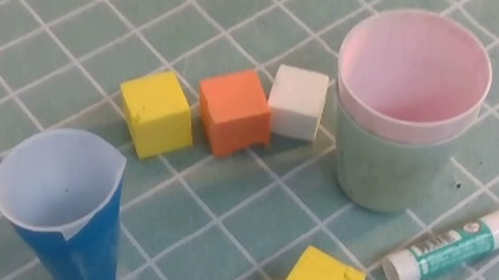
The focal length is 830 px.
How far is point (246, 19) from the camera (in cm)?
58.6
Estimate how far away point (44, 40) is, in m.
0.572
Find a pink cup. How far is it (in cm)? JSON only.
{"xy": [413, 76], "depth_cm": 46.8}
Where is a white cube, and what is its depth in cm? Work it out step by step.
Location: (298, 105)
Edges: (287, 136), (304, 69)
Size in the image = √((304 - 287)² + (136 - 69)²) = 69 px
Actual size ≈ 4.2 cm
Distance = focal length · actual size / size in the image = 830 · 4.2 / 69 = 50.5 cm
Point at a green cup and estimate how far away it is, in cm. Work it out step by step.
Location: (385, 165)
Edges: (413, 10), (413, 199)
Size in the image = 199 - 10 = 189 px
Actual size ≈ 10.4 cm
Distance = focal length · actual size / size in the image = 830 · 10.4 / 189 = 45.7 cm
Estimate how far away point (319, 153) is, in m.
0.524
